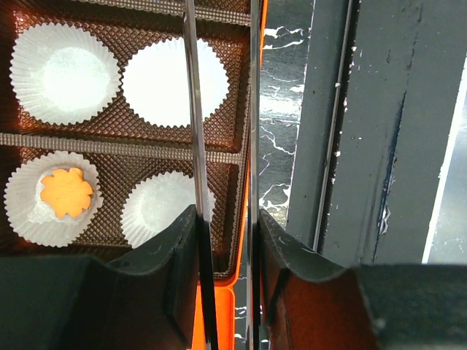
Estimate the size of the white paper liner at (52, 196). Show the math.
Actual size ≈ 7.7 cm
Endpoints: (45, 155), (62, 246)
Size in pixels = √((62 - 45)² + (246 - 155)²) = 93 px
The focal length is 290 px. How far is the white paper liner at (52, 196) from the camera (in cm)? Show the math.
Distance from the camera = focal length · actual size / size in pixels = 290 · 7.7 / 93 = 24.0 cm
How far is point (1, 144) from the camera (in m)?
0.213
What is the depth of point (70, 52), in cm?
20.9
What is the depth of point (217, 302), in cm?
29.2
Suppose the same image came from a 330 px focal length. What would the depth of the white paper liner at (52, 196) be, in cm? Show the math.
Distance from the camera = focal length · actual size / size in pixels = 330 · 7.7 / 93 = 27.3 cm
